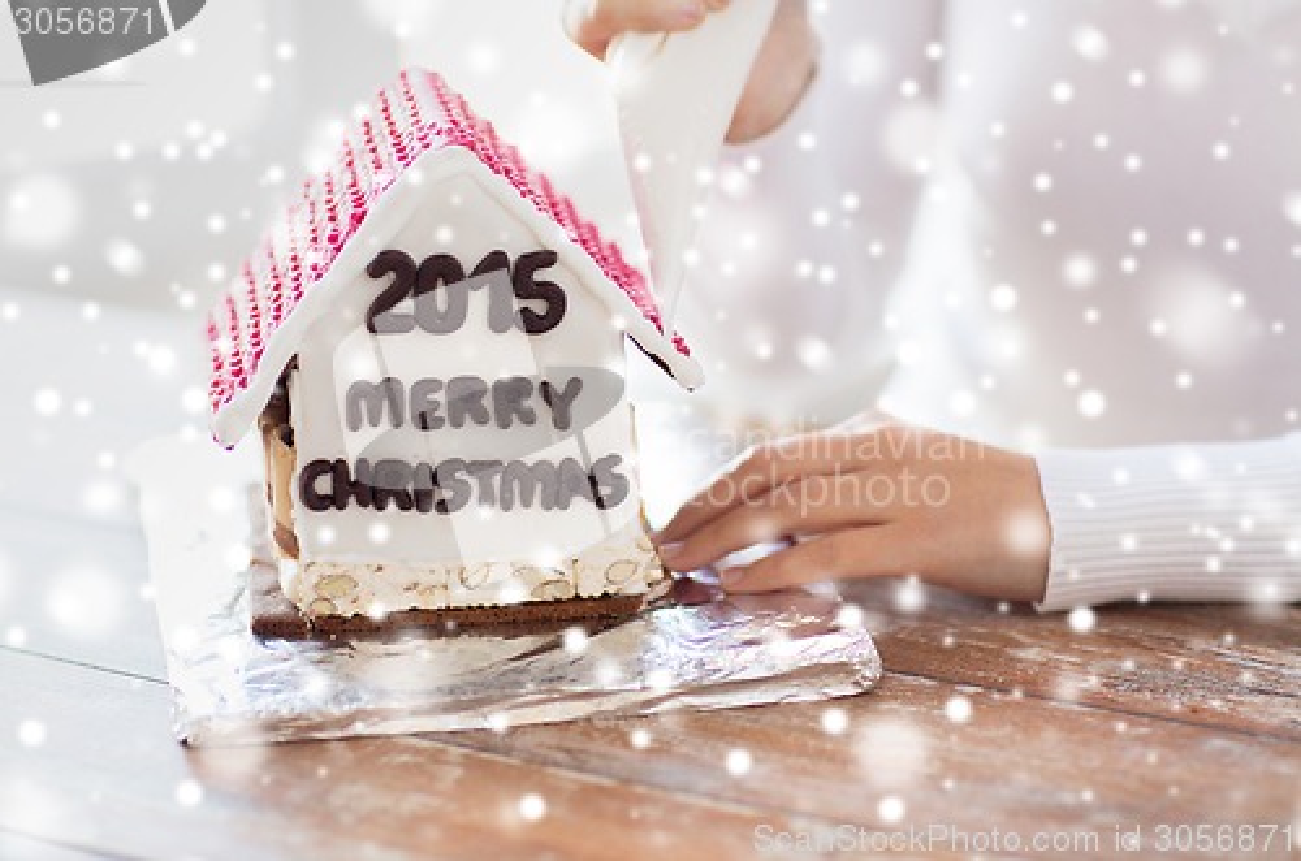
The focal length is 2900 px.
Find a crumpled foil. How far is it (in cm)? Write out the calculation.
Position in the image: (456, 664)
Edge pixels: (160, 612), (867, 685)
Apparent size = sqrt((867 - 160)^2 + (685 - 612)^2) = 711 px
Physical size ≈ 29.7 cm
Depth = focal length * physical size / apparent size = 2900 * 29.7 / 711 = 121.1 cm
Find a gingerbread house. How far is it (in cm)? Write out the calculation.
Position in the image: (443, 378)
Edge pixels: (381, 97), (495, 607)
Apparent size = sqrt((495 - 381)^2 + (607 - 97)^2) = 523 px
Physical size ≈ 22.2 cm
Depth = focal length * physical size / apparent size = 2900 * 22.2 / 523 = 123.1 cm
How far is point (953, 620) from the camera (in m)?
1.29
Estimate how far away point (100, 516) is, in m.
1.40
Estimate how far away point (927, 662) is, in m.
1.24
